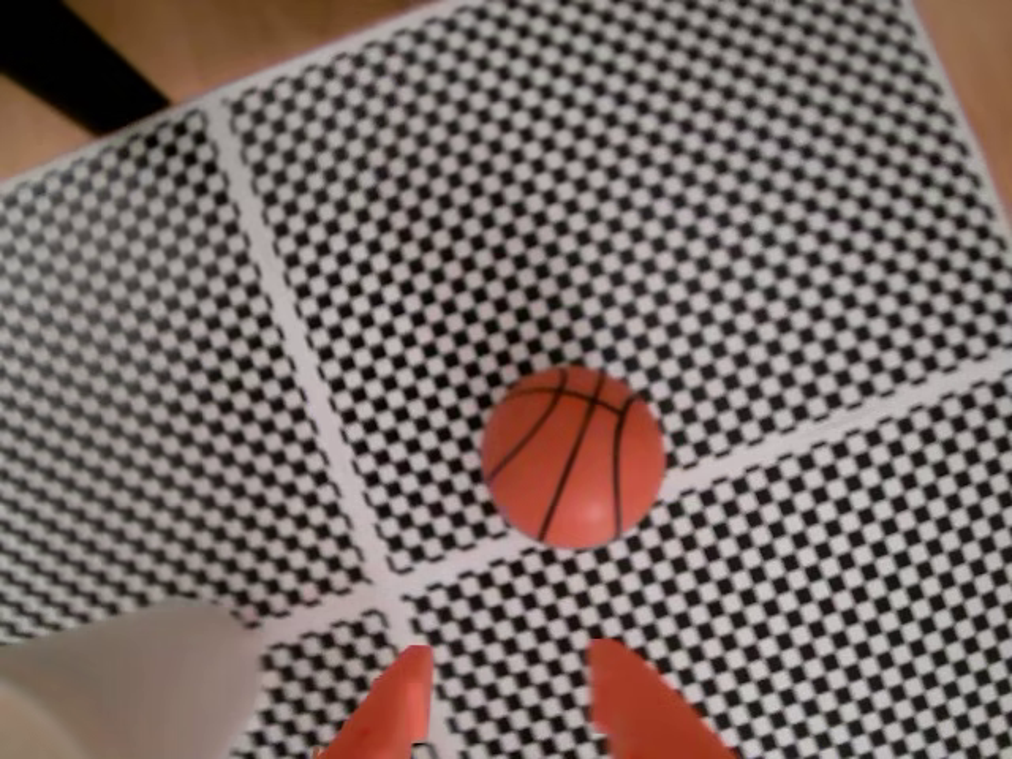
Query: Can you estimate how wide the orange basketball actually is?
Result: I'd put it at 2.2 in.
